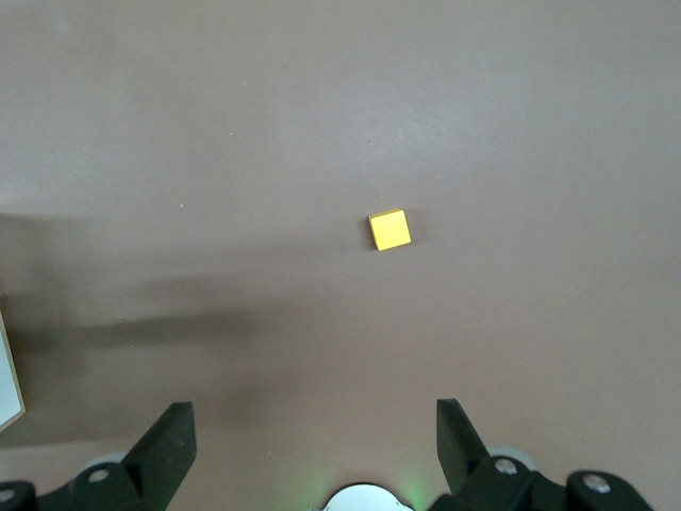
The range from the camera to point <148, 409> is 28 inches.
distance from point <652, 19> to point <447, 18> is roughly 12 inches
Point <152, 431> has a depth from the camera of 5 inches.
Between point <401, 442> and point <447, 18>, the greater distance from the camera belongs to point <401, 442>.
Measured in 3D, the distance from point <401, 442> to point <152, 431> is 27 inches.
